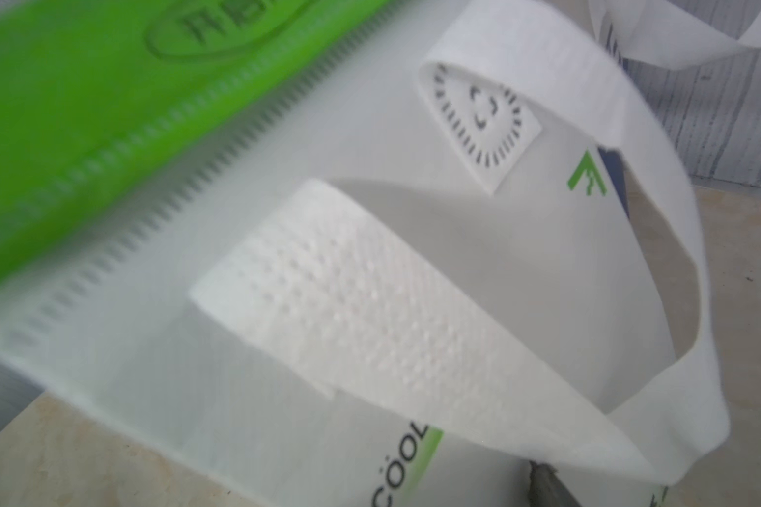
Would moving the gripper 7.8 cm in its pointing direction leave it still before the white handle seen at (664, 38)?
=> Yep
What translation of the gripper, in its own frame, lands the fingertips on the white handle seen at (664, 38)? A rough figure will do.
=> Go 10 cm to the right, 11 cm up and 12 cm forward.
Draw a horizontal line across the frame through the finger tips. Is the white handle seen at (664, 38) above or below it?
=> The white handle seen at (664, 38) appears above the finger tips in the frame.
